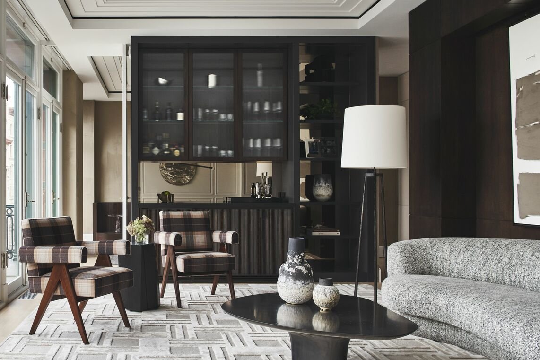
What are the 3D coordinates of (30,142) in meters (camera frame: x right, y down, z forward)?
(-2.78, -0.44, 5.96)

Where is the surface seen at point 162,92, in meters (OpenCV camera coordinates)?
(-1.19, -0.98, 5.71)

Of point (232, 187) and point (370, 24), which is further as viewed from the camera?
point (232, 187)

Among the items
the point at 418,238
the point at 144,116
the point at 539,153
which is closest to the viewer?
the point at 539,153

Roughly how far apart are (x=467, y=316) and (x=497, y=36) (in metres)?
2.41

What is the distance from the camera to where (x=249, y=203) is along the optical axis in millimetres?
5670

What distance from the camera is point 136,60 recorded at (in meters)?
5.63

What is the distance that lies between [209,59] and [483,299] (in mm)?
4012

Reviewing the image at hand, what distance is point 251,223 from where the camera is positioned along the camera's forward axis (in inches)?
221

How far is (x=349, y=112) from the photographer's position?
408cm

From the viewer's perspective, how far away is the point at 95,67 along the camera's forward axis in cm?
753

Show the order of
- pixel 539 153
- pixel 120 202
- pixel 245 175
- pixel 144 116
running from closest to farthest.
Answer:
pixel 539 153 < pixel 144 116 < pixel 245 175 < pixel 120 202

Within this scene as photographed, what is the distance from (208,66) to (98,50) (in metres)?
1.51

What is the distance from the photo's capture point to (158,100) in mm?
5713

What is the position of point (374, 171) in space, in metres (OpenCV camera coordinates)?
(0.87, -0.07, 4.26)

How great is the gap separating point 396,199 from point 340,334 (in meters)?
5.65

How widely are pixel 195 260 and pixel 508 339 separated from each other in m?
2.52

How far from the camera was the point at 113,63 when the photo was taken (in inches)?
294

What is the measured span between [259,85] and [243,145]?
0.70 metres

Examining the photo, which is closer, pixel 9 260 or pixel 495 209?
pixel 495 209

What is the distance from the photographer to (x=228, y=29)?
5.43 metres

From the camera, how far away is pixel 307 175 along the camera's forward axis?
5.95 meters

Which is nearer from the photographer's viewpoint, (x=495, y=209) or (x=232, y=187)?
(x=495, y=209)
